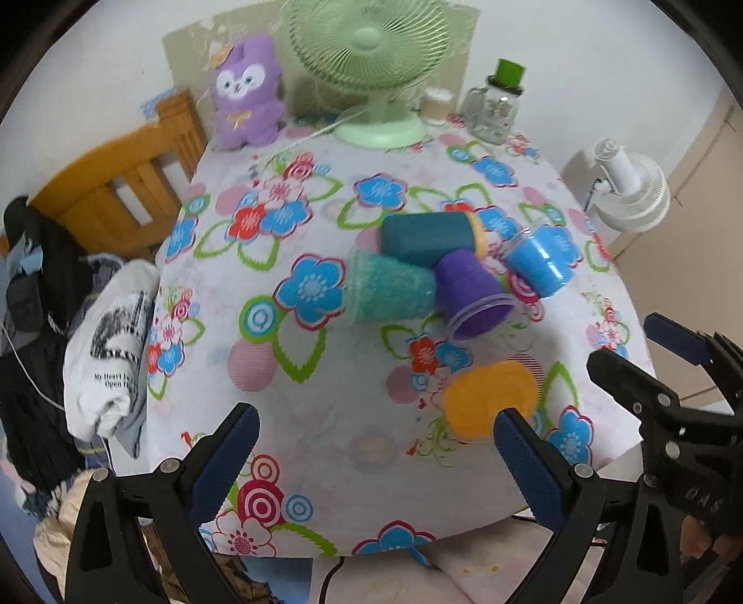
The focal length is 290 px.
**If the purple plush toy were pushed to the left in the image, would it end up nearer the photo's centre?**
No

**If the robot turns its camera a little to the left, does the small container located at column 493, row 124 move toward the middle of the view?**
No

